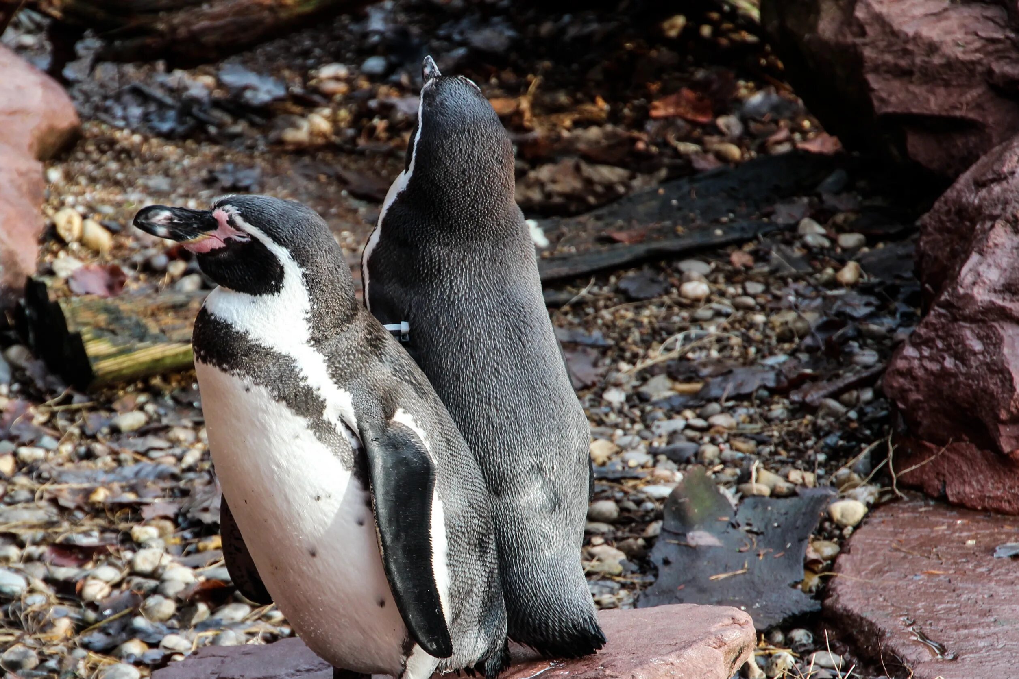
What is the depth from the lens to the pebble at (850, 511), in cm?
750.0
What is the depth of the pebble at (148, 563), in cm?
743.0
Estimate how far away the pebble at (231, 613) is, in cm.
712.1
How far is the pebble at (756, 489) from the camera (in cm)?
785.9
